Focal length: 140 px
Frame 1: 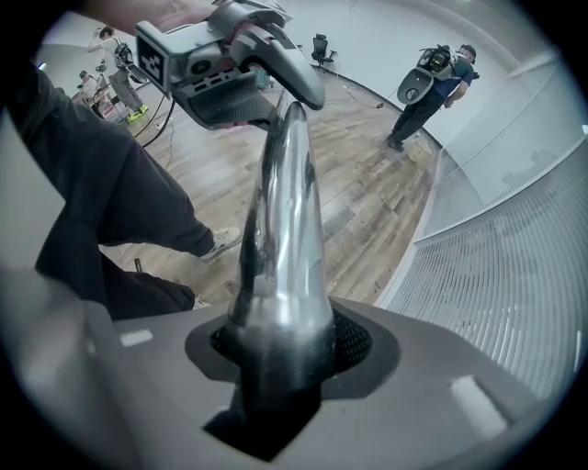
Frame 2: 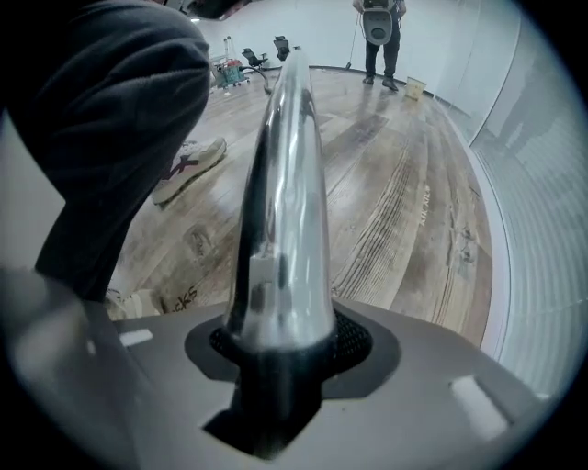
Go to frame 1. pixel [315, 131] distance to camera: 48.5 in
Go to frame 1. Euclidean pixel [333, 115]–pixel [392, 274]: 75.0 in
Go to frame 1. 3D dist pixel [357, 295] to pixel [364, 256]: 9.6 in
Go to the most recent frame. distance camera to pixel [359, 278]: 7.9 in
